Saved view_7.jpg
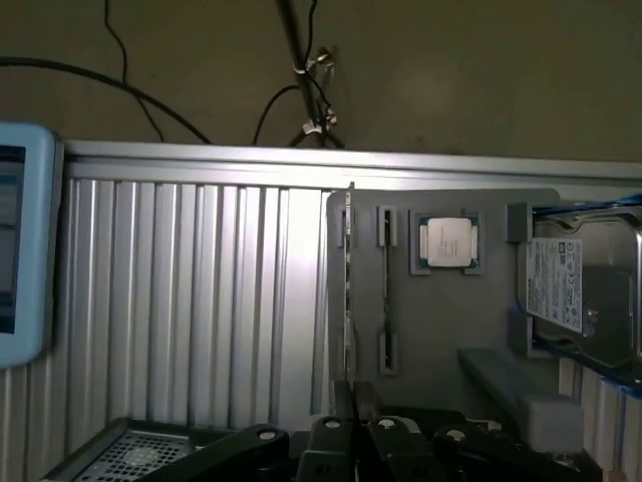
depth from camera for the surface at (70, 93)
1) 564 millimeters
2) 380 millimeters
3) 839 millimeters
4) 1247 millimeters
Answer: 4
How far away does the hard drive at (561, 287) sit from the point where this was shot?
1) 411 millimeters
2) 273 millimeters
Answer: 2
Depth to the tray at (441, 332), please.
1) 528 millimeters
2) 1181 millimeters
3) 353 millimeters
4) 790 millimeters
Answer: 3
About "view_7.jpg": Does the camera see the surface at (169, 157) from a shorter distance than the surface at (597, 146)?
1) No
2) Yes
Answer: 2
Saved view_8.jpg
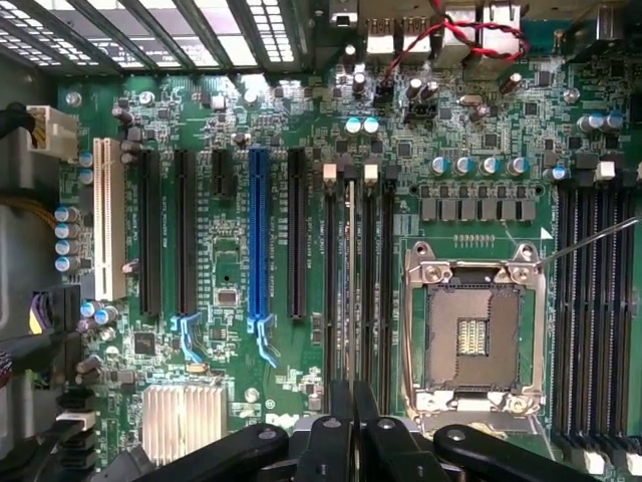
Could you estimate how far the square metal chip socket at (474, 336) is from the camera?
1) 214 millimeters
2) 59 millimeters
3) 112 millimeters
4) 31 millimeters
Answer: 1
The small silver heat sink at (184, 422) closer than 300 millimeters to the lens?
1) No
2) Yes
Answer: 2
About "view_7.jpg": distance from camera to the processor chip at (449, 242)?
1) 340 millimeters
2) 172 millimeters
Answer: 1
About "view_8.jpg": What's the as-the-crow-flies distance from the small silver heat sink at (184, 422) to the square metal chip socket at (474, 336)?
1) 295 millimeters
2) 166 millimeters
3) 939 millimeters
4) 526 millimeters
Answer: 2
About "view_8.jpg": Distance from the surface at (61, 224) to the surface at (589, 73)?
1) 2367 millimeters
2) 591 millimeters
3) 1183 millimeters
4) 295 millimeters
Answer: 4
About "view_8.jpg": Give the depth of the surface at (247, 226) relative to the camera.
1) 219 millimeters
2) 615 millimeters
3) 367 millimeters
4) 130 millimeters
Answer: 1
